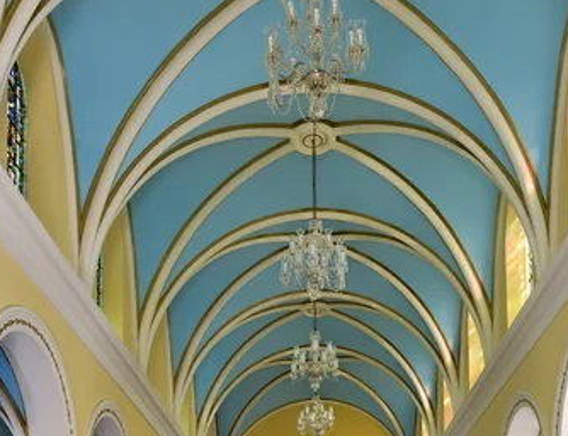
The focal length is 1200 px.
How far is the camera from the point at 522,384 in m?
17.6

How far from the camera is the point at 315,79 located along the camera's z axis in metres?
10.5

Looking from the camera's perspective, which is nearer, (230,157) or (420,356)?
(230,157)

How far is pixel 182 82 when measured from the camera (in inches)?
640

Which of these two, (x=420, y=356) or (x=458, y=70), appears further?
(x=420, y=356)

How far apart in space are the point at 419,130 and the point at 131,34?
5.05 m

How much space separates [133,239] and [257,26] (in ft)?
17.9

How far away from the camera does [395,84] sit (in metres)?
17.1

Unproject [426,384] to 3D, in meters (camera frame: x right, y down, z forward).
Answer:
(3.42, 3.99, 28.64)

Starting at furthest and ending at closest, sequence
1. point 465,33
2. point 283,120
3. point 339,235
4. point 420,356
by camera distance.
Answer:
point 420,356 > point 339,235 > point 283,120 > point 465,33

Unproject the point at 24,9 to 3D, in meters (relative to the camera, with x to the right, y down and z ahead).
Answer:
(-2.55, -2.04, 11.96)

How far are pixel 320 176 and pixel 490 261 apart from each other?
3289 millimetres

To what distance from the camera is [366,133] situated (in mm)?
19219

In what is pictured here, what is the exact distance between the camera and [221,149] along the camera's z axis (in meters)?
19.2

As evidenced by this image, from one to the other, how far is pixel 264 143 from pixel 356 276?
22.4 ft

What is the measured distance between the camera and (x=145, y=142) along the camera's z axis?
54.5 feet

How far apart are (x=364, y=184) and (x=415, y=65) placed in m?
4.73

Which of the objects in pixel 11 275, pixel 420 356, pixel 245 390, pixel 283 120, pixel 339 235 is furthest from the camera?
pixel 245 390

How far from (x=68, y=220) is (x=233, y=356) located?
1376cm

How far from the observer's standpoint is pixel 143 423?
21.2m

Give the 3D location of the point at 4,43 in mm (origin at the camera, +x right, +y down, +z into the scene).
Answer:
(-2707, -1683, 11758)

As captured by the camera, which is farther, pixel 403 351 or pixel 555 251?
pixel 403 351

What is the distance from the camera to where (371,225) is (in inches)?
862
